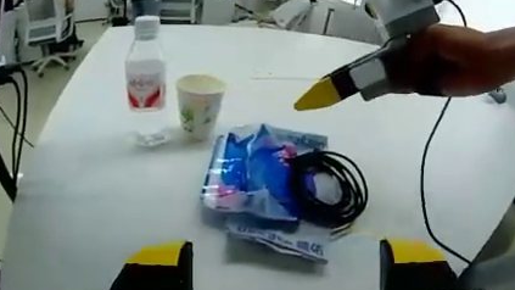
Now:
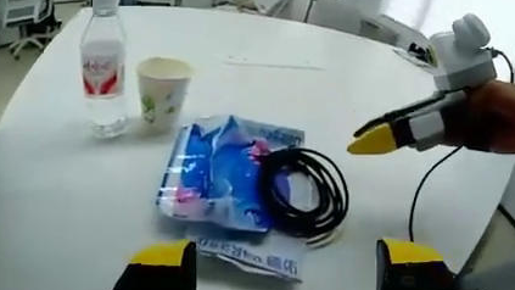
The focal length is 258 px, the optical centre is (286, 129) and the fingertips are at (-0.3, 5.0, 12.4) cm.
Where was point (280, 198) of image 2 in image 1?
[308, 193]
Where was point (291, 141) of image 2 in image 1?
[316, 145]
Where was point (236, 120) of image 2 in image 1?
[267, 128]
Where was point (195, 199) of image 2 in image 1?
[235, 193]
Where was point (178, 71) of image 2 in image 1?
[213, 86]
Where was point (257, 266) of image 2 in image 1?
[289, 248]
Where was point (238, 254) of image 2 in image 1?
[272, 238]
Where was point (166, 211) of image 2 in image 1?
[209, 204]
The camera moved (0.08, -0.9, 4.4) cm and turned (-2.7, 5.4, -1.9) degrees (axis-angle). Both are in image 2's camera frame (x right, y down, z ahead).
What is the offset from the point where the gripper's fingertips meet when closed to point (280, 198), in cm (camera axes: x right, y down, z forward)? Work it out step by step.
Match in image 1: (308, 193)
Lens distortion: small
Corrected for the turn = (308, 193) rotated by (2.7, -5.4, 1.9) degrees = (282, 180)
Shift in y = 180 - 198 = -18 px
Pixels from centre = 180 - 129 = 51 px
Depth = (focal length * move down - pixels from centre * move ahead) / shift = (258 * (-0.9) - 51 * 4.4) / (-18) = (-232.2 - 224.4) / (-18) = -456.6 / (-18) = 25.4 cm
Right of the camera = (x - centre x) * depth / focal length = (280 - 286) * 25.4 / 258 = -0.6 cm
Down from the camera = (y - centre y) * depth / focal length = (198 - 129) * 25.4 / 258 = 6.8 cm
From the fingertips = (right, down, depth) - fingertips = (-0.6, 6.8, 25.4) - (-0.3, 5.0, 12.4) = (-0.3, 1.8, 13.0) cm
If I closed now, would that point be between the fingertips? no
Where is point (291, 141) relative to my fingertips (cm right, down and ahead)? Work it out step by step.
Match in image 1: (316, 145)
Lens distortion: small
Corrected for the turn = (316, 145) rotated by (2.7, -5.4, 1.9) degrees = (291, 133)
Shift in y = 133 - 141 = -8 px, too small to triangulate
Depth ~ 34.5 cm
Right of the camera = (x - centre x) * depth / focal length = (291 - 286) * 34.5 / 258 = 0.7 cm
Down from the camera = (y - centre y) * depth / focal length = (141 - 129) * 34.5 / 258 = 1.6 cm
From the fingertips = (right, down, depth) - fingertips = (0.7, 1.6, 34.5) - (-0.3, 5.0, 12.4) = (1.0, -3.4, 22.1) cm
If I closed now, would that point be between the fingertips? no
